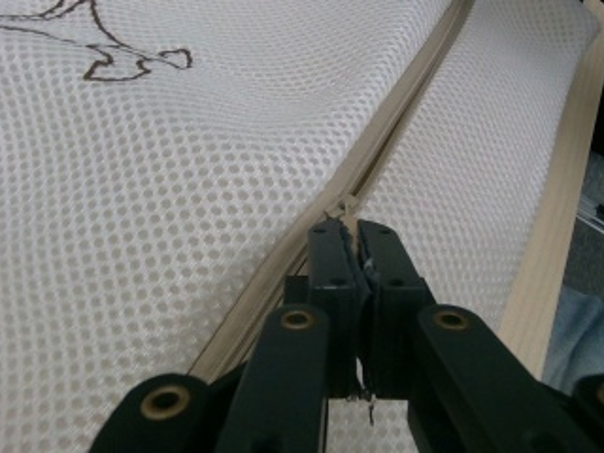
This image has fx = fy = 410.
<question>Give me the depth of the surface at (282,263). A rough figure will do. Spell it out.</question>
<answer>one hundred twenty-two millimetres</answer>
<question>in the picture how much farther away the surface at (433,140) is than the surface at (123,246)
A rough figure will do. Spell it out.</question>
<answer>seventy millimetres</answer>
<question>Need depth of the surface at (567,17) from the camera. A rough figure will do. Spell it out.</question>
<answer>two hundred sixty-two millimetres</answer>
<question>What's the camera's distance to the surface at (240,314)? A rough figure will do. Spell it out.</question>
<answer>one hundred thirteen millimetres</answer>
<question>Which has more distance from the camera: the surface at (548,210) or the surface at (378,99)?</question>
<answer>the surface at (548,210)</answer>
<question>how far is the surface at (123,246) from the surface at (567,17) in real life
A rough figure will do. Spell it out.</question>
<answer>three hundred three millimetres</answer>
